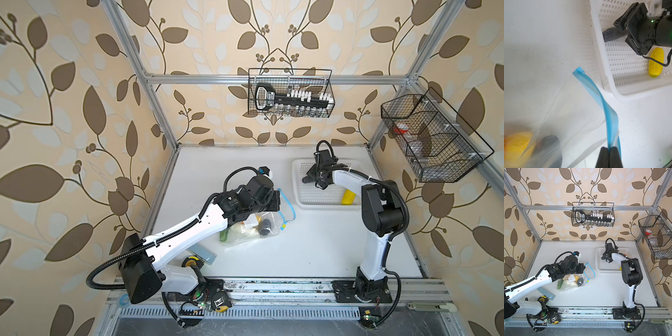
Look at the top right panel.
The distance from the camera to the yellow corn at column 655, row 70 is 38.3 cm.
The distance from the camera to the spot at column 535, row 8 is 33.9 cm.
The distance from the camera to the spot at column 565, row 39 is 34.5 cm.
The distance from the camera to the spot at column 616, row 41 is 39.9 cm.
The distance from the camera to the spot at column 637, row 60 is 41.5 cm.
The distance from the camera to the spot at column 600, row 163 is 7.3 cm.
